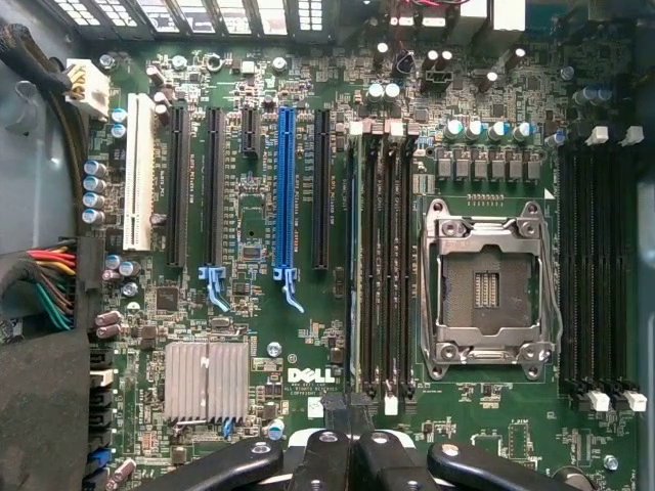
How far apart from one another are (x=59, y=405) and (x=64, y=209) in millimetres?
107

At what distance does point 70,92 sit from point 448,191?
8.28 inches

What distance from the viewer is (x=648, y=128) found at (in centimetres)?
23.3

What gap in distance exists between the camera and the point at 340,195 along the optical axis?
0.24 meters

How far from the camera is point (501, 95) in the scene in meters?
0.24

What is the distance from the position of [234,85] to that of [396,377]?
19.5 centimetres

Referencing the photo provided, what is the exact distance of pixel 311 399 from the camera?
0.23m

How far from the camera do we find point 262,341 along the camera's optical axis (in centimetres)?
23.2

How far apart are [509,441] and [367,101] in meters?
0.22

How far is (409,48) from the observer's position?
0.24m

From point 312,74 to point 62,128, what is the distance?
0.14 metres

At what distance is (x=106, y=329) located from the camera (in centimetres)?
22.1

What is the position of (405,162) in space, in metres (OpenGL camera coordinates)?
(0.046, 0.051, -0.235)

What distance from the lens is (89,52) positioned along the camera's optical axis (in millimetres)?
236

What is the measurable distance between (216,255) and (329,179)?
0.254 feet

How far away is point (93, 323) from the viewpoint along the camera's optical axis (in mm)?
220

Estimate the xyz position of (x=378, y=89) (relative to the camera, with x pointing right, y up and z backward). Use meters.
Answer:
(0.030, 0.092, -0.230)

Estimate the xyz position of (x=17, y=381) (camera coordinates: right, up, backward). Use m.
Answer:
(-0.122, -0.052, -0.158)
